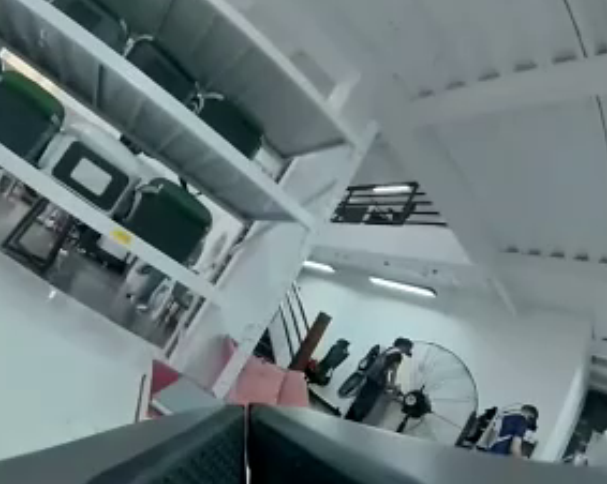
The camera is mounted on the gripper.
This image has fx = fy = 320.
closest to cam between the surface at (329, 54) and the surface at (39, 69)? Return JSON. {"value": "surface at (39, 69)"}
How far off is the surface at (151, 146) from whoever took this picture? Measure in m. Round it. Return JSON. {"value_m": 1.5}
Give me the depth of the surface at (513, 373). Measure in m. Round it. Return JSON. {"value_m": 4.0}
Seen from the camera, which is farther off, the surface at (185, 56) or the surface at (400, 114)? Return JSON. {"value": "surface at (400, 114)"}
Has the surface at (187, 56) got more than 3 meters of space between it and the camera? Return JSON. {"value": false}
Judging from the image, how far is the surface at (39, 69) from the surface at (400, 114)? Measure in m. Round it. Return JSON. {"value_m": 2.4}
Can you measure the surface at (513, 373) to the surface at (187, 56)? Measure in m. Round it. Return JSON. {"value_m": 5.1}
